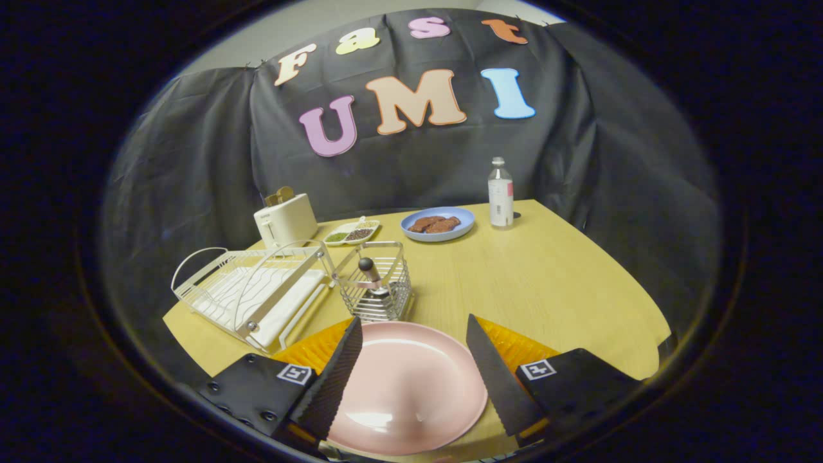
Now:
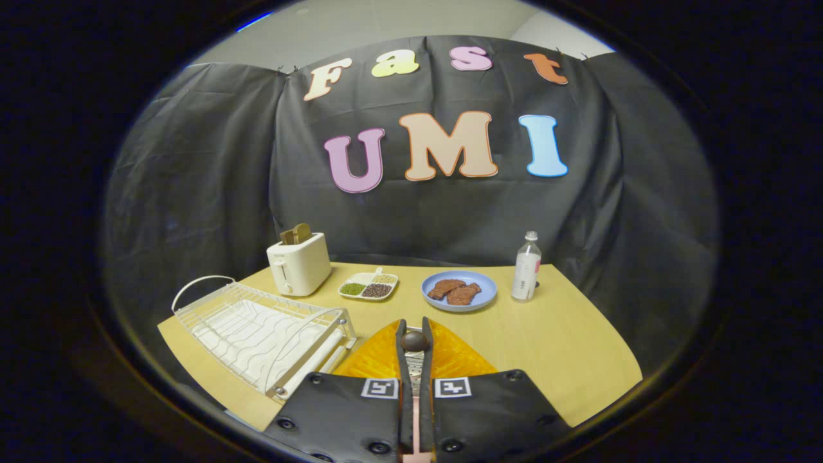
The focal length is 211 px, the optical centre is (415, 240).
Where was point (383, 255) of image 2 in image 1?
[369, 210]
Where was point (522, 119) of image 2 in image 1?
[484, 73]
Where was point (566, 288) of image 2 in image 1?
[549, 216]
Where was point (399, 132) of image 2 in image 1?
[367, 95]
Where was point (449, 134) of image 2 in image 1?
[414, 90]
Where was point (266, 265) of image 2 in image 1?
[257, 236]
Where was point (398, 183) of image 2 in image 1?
[373, 140]
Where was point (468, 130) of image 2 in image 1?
[432, 85]
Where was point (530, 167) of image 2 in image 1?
[497, 111]
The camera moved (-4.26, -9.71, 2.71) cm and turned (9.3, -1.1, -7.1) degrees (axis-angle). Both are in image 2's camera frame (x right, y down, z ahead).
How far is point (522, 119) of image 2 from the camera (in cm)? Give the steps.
Same point in image 1: (484, 73)
Lens distortion: too large to triangulate
Depth ≈ 59.4 cm
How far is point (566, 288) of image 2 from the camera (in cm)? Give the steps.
Same point in image 1: (549, 216)
Lens distortion: too large to triangulate
Depth ≈ 46.4 cm
